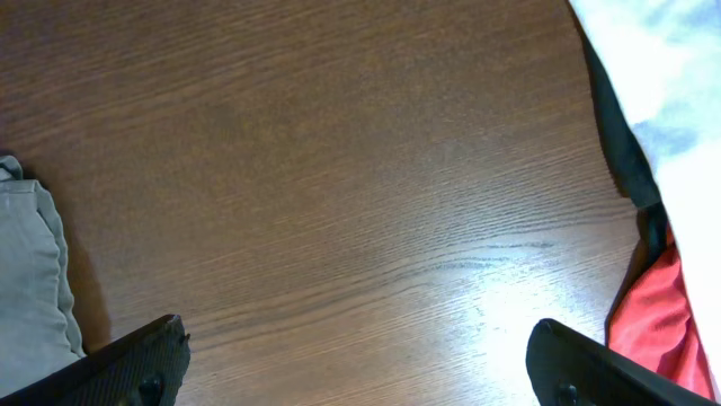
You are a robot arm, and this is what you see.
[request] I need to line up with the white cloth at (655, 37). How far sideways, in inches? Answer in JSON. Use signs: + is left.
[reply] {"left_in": -7.2}
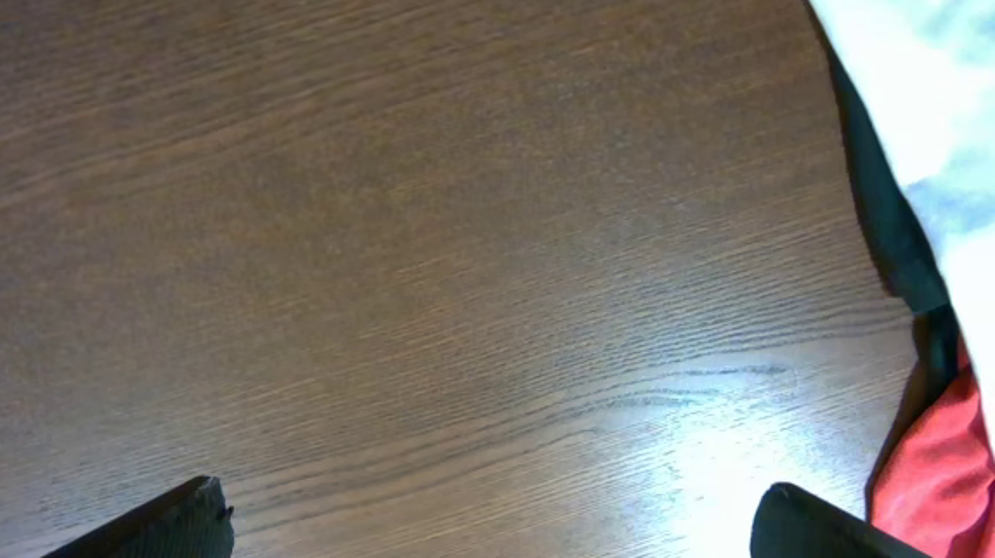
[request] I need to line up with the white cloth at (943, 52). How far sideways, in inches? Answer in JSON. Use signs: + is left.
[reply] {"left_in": -7.1}
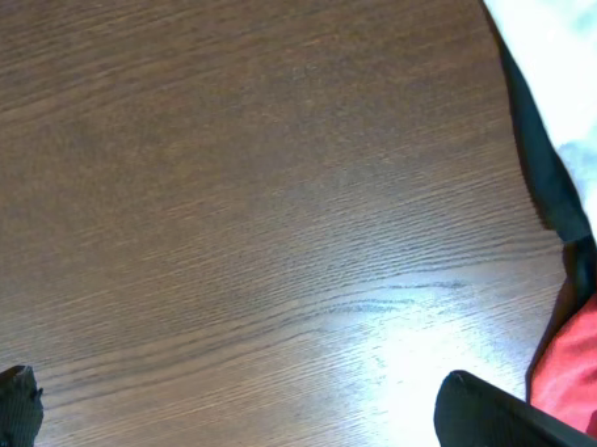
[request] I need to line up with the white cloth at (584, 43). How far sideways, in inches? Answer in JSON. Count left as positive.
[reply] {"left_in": -7.2}
